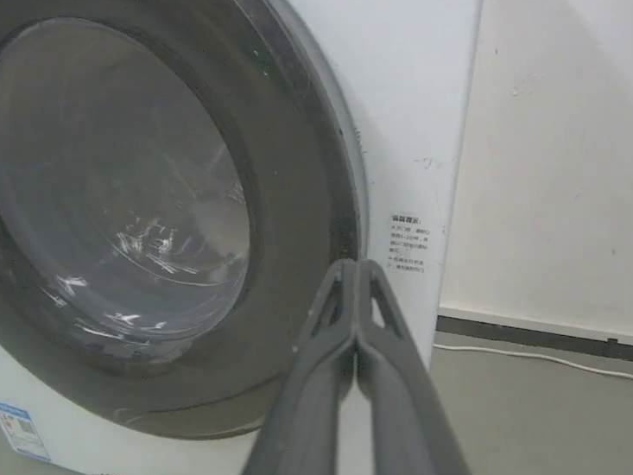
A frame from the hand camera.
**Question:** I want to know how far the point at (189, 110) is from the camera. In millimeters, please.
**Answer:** 370 mm.

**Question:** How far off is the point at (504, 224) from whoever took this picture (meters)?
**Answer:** 0.837 m.

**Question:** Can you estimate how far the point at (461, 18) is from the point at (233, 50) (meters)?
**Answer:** 0.142 m.

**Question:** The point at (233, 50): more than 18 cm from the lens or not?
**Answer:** Yep.

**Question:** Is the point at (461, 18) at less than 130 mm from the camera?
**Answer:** Nope.

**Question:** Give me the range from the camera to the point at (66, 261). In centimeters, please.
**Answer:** 49.4 cm.

